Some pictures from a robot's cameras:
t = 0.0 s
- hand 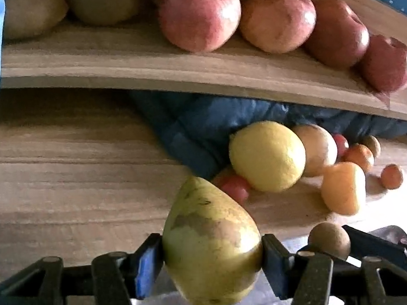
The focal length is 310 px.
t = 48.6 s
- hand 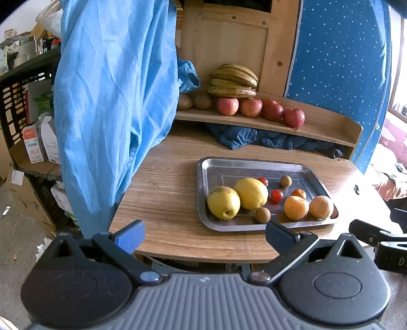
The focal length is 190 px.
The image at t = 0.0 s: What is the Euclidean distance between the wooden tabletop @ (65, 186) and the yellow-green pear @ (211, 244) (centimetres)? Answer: 14.0
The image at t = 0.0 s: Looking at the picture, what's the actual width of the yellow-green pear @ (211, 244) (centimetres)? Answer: 4.8
